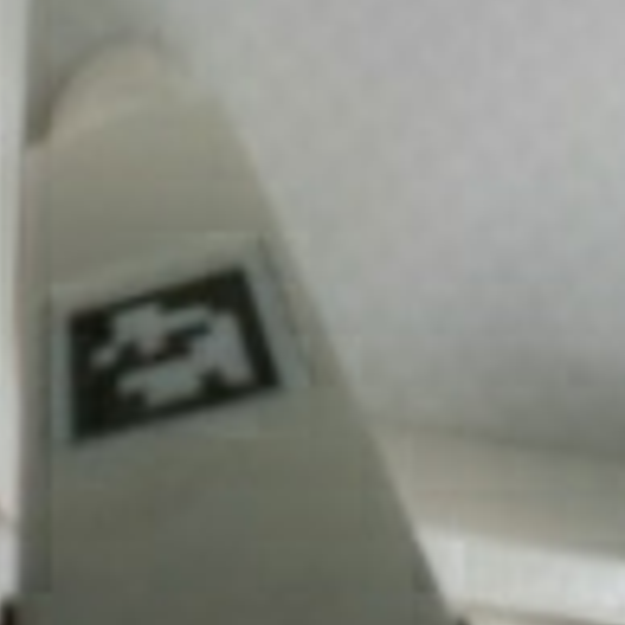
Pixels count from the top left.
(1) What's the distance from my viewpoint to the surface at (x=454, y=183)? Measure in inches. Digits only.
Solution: 7.6
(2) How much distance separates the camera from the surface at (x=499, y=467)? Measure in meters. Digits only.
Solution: 0.199
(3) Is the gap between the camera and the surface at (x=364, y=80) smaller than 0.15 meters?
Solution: No
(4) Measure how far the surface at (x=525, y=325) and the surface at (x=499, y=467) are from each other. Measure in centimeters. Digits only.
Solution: 1.6
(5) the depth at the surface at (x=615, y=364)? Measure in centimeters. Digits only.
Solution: 20.7
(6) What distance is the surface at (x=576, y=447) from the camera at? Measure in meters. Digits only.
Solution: 0.209
